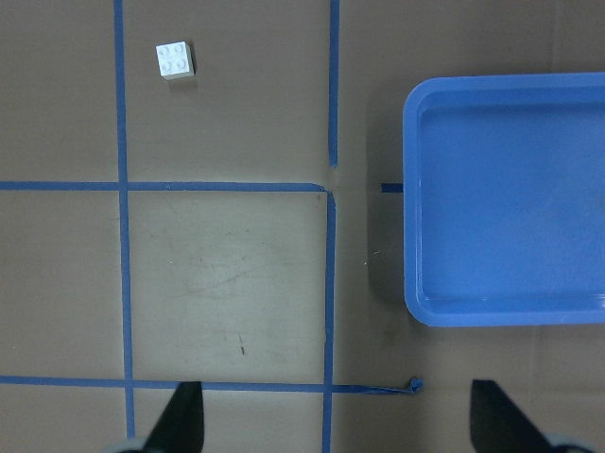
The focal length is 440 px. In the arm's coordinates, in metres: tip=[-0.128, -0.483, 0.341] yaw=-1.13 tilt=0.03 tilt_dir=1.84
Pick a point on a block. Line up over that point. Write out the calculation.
Block: at (175, 63)
Going straight down, the gripper lands at: (326, 247)
Offset right in the picture ~ -0.165 m
Offset up in the picture ~ 0.208 m
Picture right, in the arm's axes = (cos(yaw), sin(yaw)) = (cos(-1.13), sin(-1.13)) = (0.427, -0.904)
Picture up, in the arm's axes = (-sin(yaw), cos(yaw)) = (0.904, 0.427)
Move = offset right * picture right + offset up * picture up = -0.165 * (0.427, -0.904) + 0.208 * (0.904, 0.427) = (0.118, 0.238) m
Goal = tip + move = (-0.128, -0.483) + (0.118, 0.238) = (-0.010, -0.245) m
Distance to move = sqrt(0.118**2 + 0.238**2) = 0.266 m
Lined up to begin with (within 0.02 m)? 0.266 >= 0.02, so no
